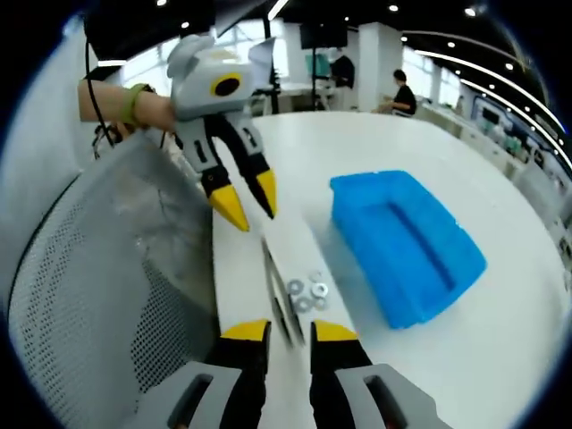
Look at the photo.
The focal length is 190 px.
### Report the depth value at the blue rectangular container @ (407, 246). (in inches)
~7.6 in

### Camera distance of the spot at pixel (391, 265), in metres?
~0.126 m

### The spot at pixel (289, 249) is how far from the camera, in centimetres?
~20.2 cm

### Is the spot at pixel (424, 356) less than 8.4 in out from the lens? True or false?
true

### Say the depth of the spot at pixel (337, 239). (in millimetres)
~210 mm

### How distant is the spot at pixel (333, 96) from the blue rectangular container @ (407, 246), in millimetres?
~2332 mm

